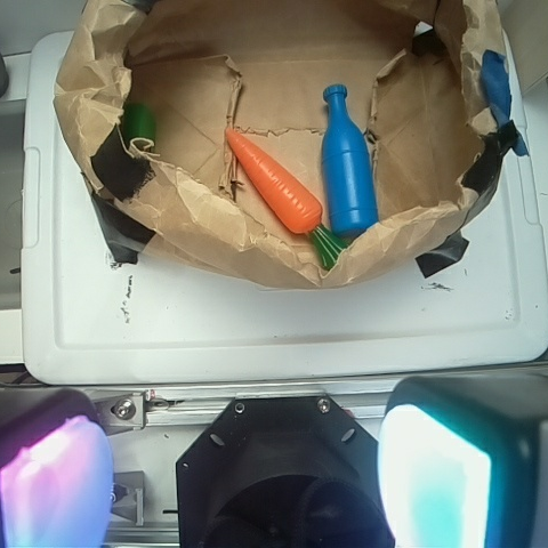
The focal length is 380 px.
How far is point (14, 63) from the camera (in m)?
0.316
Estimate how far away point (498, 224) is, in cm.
28.8
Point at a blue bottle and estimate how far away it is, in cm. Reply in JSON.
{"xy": [345, 154], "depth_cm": 25.7}
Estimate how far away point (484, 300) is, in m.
0.283
